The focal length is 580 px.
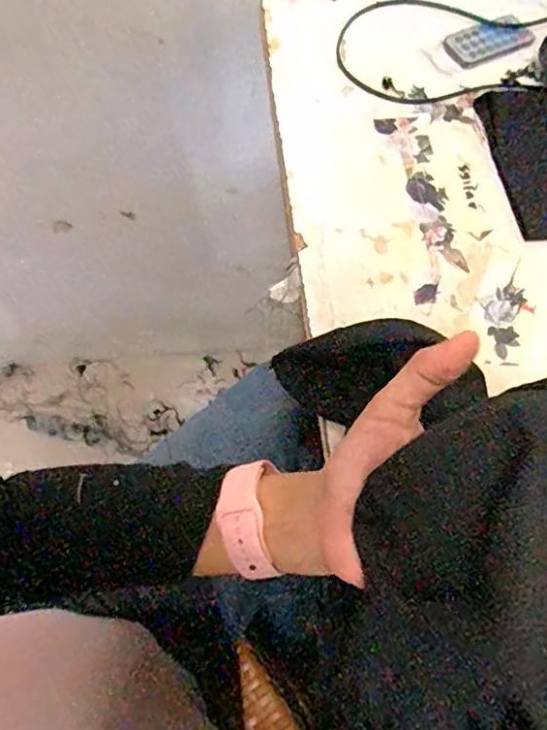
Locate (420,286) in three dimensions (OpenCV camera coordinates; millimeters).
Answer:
(109, -58, 423)

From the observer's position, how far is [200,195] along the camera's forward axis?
2.819ft

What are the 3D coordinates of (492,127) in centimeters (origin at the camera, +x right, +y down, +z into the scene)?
(18.5, -20.1, 48.2)

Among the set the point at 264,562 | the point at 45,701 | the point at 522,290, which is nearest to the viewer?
the point at 45,701

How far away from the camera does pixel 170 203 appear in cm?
88.0

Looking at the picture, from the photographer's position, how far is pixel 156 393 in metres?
1.187

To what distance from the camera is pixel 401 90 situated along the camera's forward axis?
1.610ft

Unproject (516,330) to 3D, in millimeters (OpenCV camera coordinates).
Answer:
(176, -25, 412)

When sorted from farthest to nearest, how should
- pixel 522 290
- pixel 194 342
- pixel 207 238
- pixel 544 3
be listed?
pixel 194 342 > pixel 207 238 > pixel 544 3 > pixel 522 290

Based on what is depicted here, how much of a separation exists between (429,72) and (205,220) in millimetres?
465

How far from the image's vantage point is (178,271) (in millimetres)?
1007

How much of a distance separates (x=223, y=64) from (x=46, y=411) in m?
0.788

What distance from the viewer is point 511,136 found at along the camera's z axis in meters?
0.477

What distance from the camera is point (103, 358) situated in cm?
113.9

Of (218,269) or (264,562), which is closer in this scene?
(264,562)

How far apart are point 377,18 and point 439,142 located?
14.4 cm

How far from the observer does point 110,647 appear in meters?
0.308

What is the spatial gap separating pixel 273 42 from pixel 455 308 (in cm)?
28.5

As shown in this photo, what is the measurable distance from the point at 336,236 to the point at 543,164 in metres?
0.189

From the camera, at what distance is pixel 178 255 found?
975 mm

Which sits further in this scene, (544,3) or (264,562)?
(544,3)

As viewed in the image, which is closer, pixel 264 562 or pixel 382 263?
pixel 264 562

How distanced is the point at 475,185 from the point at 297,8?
226mm
